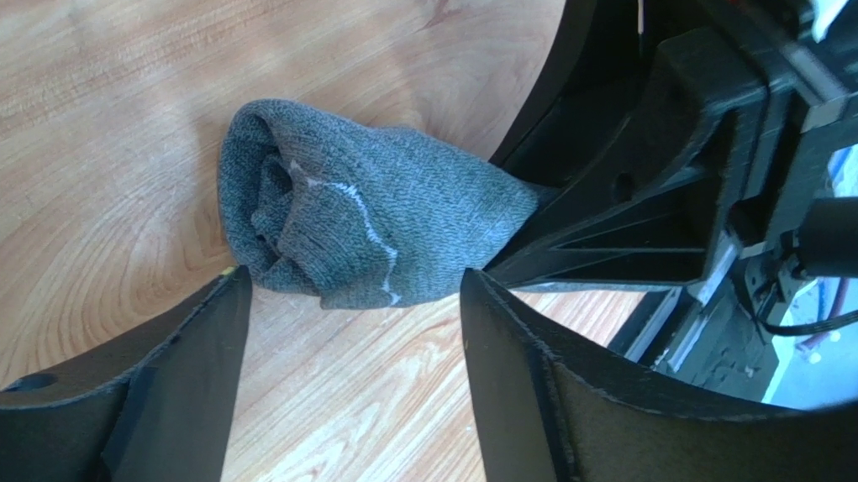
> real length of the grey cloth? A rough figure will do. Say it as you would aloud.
nine centimetres
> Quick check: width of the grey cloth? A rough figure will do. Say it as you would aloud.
six centimetres
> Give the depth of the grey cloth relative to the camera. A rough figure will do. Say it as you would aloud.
fifteen centimetres
